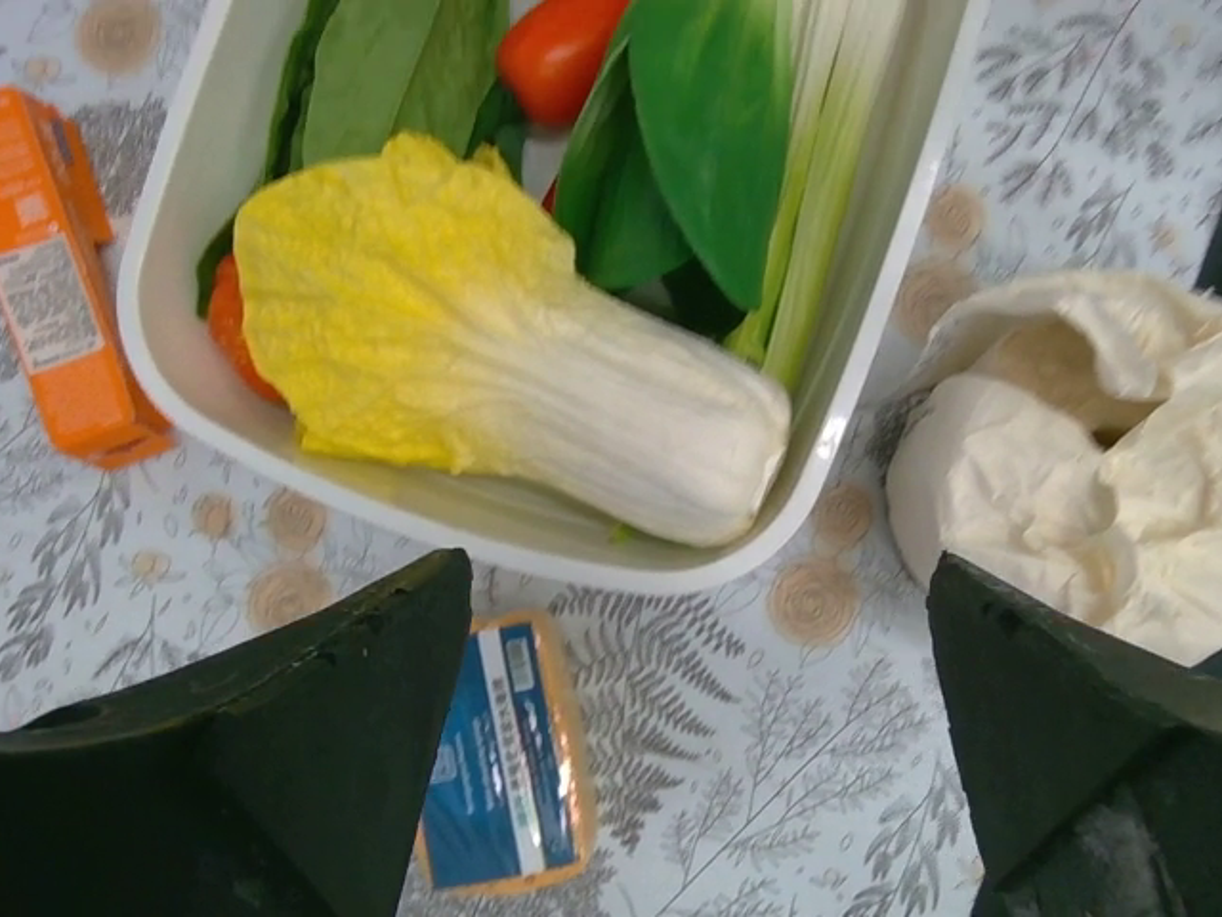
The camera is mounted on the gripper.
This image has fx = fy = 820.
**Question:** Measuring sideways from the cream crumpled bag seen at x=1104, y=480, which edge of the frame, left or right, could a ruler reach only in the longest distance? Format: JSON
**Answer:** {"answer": "left"}

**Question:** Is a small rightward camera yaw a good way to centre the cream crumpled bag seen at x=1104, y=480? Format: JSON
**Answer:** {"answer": "yes"}

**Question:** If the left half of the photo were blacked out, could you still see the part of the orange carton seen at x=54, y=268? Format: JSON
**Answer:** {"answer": "no"}

